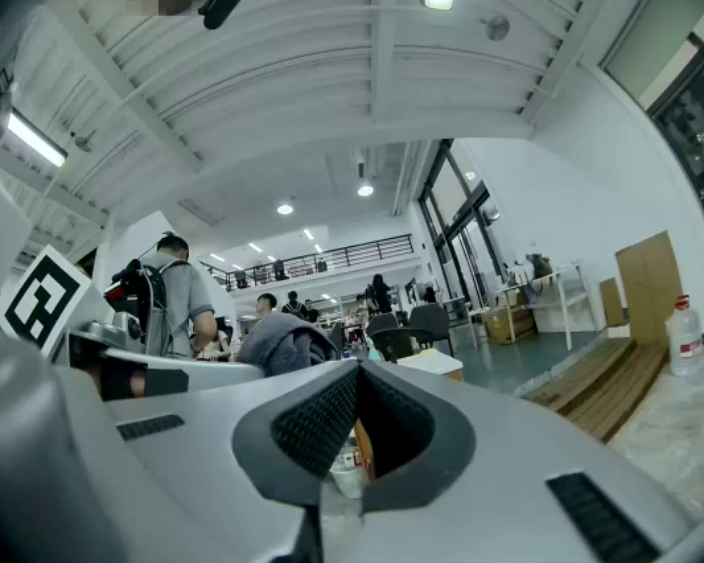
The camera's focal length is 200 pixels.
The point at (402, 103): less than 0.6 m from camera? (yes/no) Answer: no
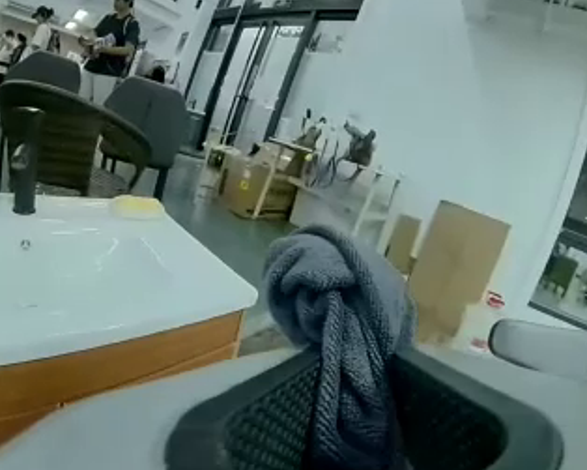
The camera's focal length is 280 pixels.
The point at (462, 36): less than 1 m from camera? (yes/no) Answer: no
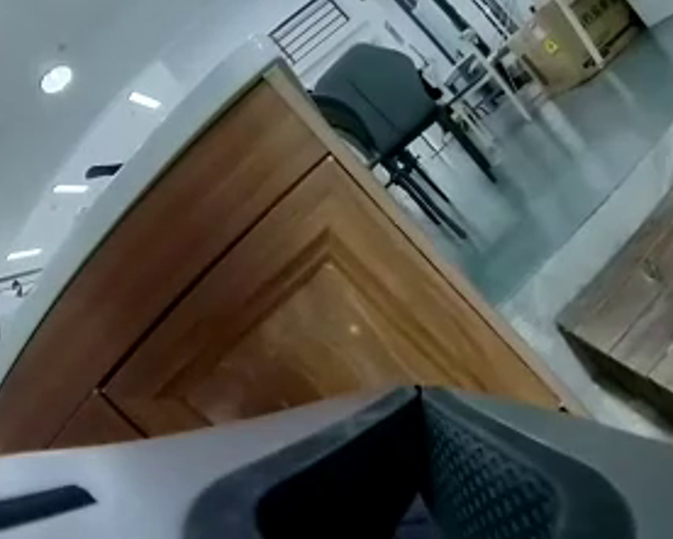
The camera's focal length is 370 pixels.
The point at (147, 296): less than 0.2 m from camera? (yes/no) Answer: no
